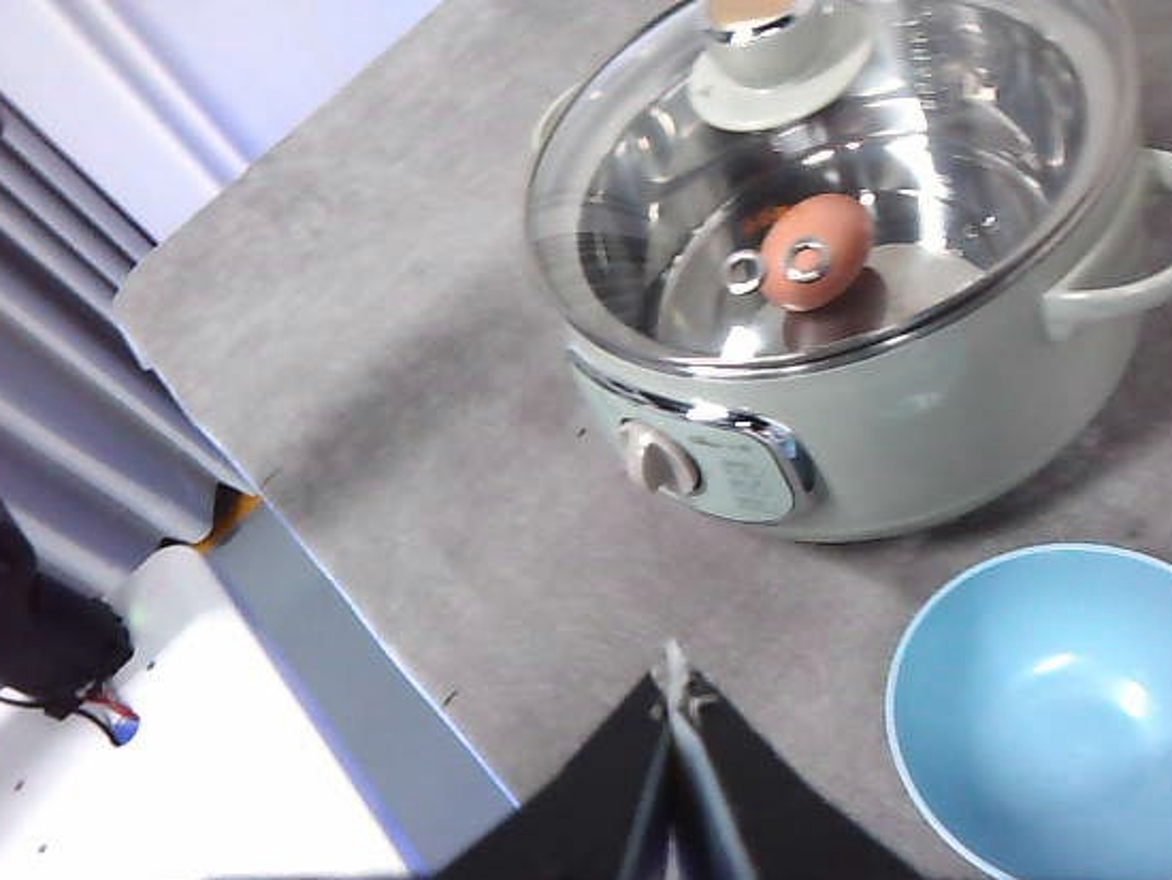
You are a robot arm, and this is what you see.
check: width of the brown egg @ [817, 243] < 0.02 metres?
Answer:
no
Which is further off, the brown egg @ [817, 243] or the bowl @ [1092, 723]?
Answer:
brown egg
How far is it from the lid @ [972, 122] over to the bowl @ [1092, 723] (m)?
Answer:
0.257
